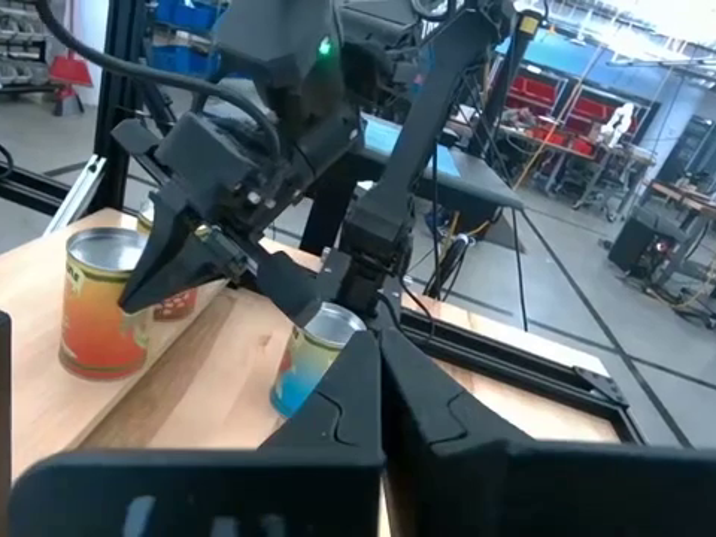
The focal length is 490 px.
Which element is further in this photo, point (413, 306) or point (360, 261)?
point (413, 306)

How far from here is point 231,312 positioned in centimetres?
58.1

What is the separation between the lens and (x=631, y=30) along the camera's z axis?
4.51 meters

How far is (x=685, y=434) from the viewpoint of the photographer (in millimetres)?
2438

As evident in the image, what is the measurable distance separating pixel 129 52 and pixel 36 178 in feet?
0.87

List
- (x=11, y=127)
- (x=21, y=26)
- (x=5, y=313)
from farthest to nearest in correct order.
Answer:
(x=21, y=26) → (x=11, y=127) → (x=5, y=313)

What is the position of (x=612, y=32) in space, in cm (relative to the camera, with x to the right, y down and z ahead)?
(230.4, -215.2, 453.6)

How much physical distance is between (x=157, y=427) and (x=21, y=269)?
0.21 metres

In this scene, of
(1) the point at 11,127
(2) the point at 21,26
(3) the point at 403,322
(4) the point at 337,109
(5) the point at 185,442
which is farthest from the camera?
(2) the point at 21,26

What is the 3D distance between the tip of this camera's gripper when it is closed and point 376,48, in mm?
275

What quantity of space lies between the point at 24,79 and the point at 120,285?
12.490 feet

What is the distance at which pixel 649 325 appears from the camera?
3.66 meters

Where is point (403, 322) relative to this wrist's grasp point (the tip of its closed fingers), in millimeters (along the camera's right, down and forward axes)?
(58, 55, 555)

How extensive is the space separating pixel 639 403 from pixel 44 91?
167.96 inches

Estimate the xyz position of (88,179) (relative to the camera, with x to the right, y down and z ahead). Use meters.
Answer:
(-0.334, -0.110, 0.570)

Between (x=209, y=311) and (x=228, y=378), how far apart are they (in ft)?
0.39

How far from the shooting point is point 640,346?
326.3cm

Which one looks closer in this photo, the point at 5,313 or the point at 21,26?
the point at 5,313

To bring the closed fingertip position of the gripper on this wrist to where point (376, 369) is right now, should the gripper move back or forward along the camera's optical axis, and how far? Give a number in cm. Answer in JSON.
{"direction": "back", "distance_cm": 2.6}

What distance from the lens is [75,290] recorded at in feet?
1.08

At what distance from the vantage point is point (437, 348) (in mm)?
639

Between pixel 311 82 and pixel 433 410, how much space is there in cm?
24.8

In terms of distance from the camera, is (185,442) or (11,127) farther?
(11,127)

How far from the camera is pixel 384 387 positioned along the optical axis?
0.271ft

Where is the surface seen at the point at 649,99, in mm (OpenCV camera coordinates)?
(2720, -1586, 4692)

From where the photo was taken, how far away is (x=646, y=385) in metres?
2.79

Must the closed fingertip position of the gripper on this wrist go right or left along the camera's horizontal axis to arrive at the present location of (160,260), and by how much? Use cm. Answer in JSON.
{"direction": "left", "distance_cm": 13.6}
